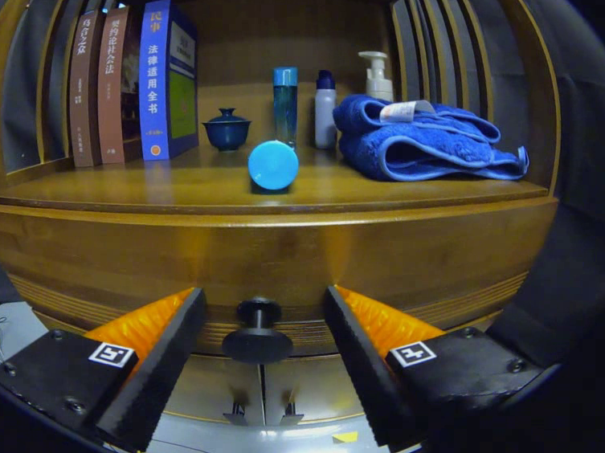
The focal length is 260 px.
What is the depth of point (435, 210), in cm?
13.4
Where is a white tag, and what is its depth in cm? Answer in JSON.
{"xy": [398, 112], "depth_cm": 19.1}
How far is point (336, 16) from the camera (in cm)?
40.1
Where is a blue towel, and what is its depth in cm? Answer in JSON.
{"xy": [355, 115], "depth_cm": 21.2}
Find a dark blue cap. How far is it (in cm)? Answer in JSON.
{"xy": [327, 84], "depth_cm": 36.9}
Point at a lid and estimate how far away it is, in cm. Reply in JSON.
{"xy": [273, 163], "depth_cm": 16.8}
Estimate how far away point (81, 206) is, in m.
0.14
